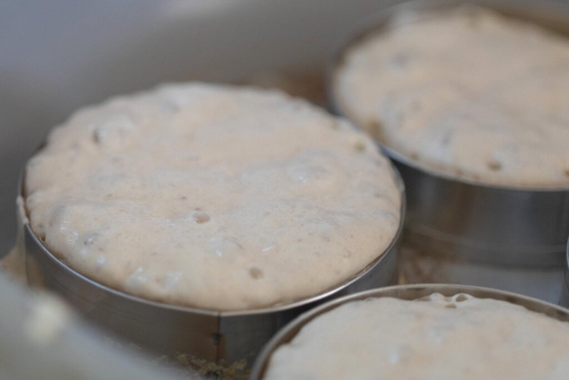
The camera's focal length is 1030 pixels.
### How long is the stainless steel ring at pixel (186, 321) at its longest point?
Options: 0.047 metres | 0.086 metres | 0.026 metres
0.086 metres

